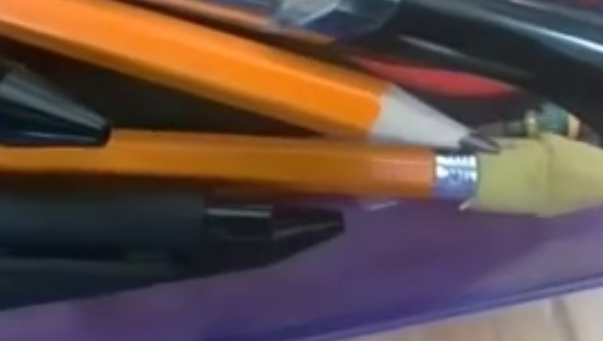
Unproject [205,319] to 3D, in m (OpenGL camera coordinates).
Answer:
(-0.017, -0.026, -0.124)

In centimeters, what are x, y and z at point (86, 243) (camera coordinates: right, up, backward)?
(-3.0, -1.0, -9.8)

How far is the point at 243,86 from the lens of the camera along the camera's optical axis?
0.087 meters

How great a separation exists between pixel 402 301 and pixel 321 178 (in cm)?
3.9

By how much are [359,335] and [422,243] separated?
0.020m

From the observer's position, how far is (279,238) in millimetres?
101

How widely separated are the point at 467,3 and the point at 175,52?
0.033 metres

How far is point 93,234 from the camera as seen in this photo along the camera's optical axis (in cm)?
9.7

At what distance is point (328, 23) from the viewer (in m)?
0.084

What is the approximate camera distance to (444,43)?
8.4cm

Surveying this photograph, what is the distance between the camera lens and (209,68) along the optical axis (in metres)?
0.087

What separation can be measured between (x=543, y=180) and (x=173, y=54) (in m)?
0.051

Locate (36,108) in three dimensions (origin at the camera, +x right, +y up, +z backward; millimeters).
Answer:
(-31, 7, -85)

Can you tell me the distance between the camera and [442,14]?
8.2 cm

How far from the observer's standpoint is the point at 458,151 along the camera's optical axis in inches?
3.80

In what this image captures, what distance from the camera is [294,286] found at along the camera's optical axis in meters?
0.128
